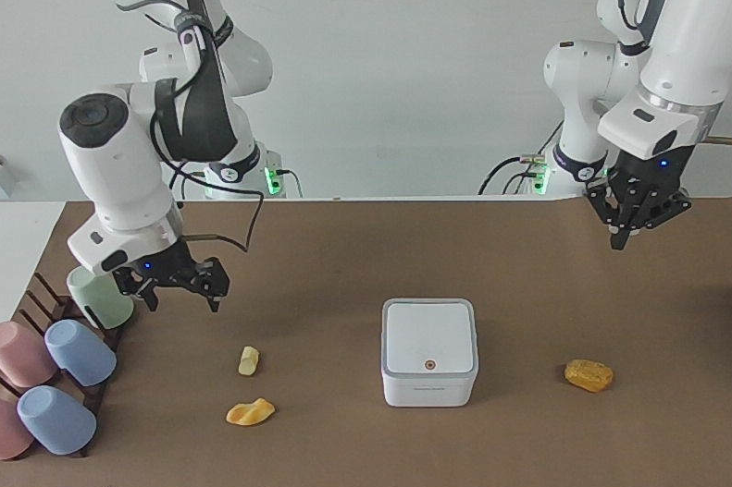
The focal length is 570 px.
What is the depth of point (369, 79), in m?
1.698
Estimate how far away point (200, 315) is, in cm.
105.7
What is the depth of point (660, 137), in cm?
55.8
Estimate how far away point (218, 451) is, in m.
0.903
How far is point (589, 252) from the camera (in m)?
1.162
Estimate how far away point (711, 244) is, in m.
1.180
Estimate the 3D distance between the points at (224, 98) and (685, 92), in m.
0.510
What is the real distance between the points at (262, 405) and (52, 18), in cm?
131.2
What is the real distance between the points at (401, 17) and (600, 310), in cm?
101.1
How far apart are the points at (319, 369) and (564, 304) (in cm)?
47.7
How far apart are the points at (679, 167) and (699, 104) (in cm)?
8.2
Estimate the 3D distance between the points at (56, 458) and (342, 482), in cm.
44.8
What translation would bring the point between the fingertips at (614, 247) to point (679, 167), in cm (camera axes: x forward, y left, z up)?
-13.3, -2.4, 7.3
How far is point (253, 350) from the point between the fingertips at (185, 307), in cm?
15.7
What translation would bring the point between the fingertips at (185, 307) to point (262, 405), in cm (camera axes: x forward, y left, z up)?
6.0, -10.1, -16.0
